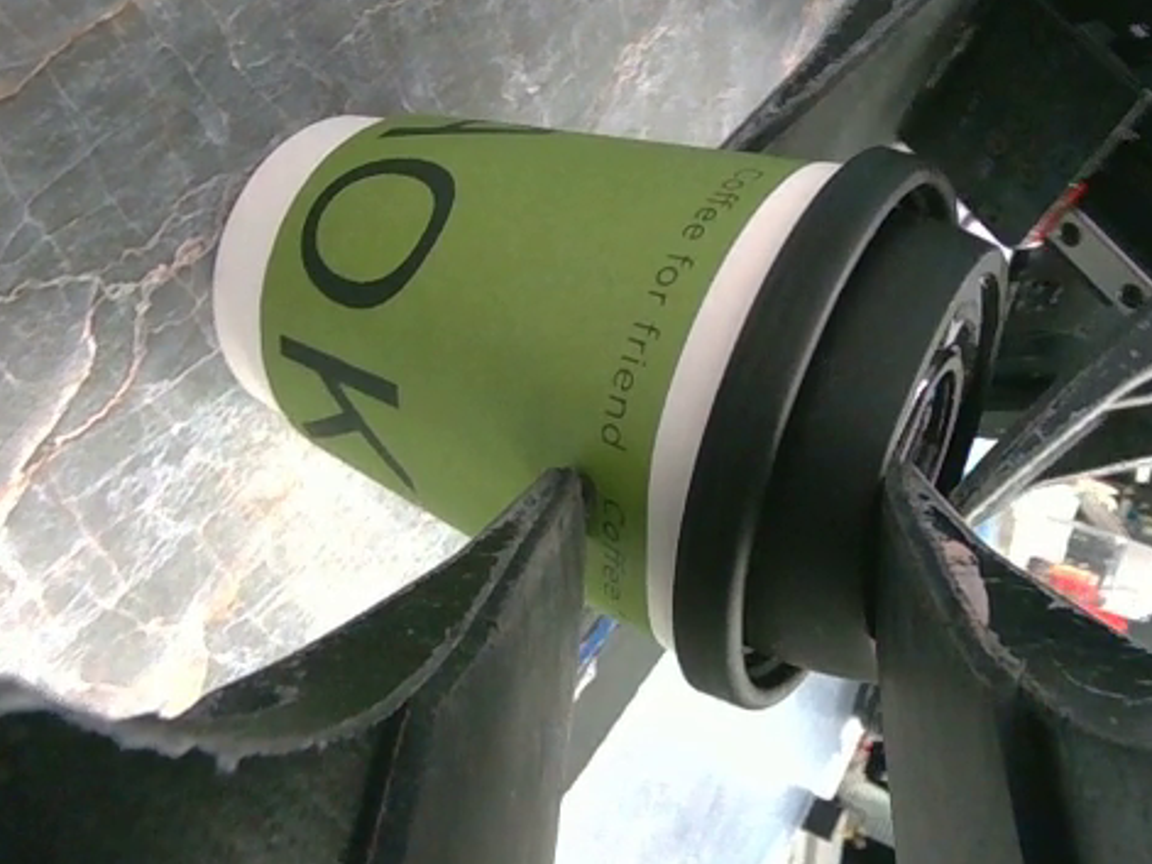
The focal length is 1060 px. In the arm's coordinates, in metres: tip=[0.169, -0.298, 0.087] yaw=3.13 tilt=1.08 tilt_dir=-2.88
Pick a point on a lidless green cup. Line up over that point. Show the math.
Lidless green cup: at (519, 299)
Spot straight below the gripper: (251, 303)
Error right in the image ≈ 0.000 m
Error up in the image ≈ 0.022 m
Image right, in the arm's axes = (cos(yaw), sin(yaw)) = (cos(3.13), sin(3.13)) = (-1.000, 0.012)
Image up, in the arm's axes = (-sin(yaw), cos(yaw)) = (-0.012, -1.000)
Move = error right * image right + error up * image up = 0.000 * (-1.000, 0.012) + 0.022 * (-0.012, -1.000) = (0.000, -0.022) m
New position = tip + move = (0.169, -0.298) + (0.000, -0.022) = (0.169, -0.320) m
Distance to move = sqrt(0.000^2 + (-0.022)^2) = 0.022 m
Lined up already (within 0.02 m)? 0.022 >= 0.02, so no
